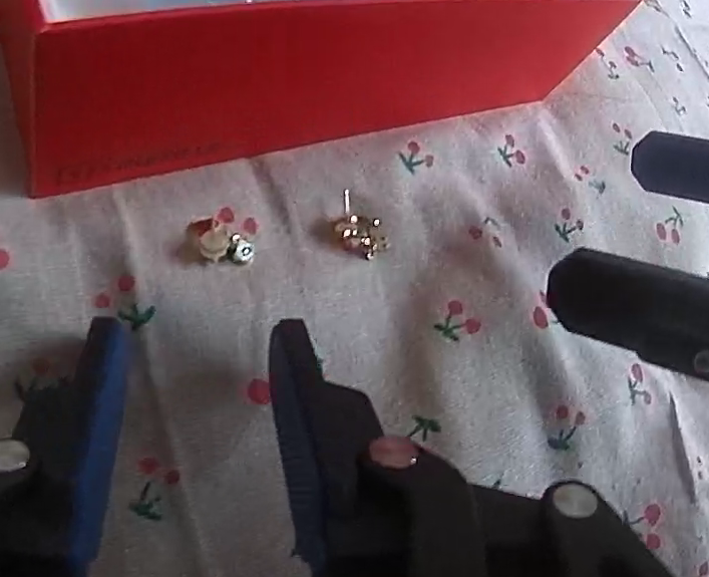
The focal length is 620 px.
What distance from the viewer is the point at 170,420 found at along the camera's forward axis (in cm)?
11.8

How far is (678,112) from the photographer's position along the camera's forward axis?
0.798 ft

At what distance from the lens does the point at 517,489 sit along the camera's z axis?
0.482ft

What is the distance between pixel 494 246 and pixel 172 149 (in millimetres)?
92

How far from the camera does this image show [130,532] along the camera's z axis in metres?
0.11

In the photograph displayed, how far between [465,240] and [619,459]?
7.9cm

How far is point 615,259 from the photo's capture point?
119 mm

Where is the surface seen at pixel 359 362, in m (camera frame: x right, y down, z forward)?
(0.002, 0.017, 0.143)

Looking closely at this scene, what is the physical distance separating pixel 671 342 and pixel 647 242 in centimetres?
10.5

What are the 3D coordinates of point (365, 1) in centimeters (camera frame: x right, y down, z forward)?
(0.4, -5.2, 10.6)

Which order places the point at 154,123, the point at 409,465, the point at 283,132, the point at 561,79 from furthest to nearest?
the point at 561,79, the point at 283,132, the point at 154,123, the point at 409,465

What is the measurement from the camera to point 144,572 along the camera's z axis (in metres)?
0.10

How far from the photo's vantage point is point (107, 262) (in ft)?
0.40

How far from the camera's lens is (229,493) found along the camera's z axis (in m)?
0.12

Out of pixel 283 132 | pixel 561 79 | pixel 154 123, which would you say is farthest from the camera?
pixel 561 79

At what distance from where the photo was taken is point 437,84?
15.6 centimetres

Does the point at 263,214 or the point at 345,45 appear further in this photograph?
the point at 263,214

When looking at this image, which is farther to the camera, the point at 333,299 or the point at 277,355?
the point at 333,299

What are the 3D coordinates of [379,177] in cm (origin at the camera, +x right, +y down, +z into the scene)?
(0.7, -2.9, 16.3)

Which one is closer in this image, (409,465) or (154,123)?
(409,465)

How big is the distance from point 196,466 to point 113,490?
0.02 metres

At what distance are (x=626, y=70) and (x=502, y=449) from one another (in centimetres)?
17.6

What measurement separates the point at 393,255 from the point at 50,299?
8.3 cm
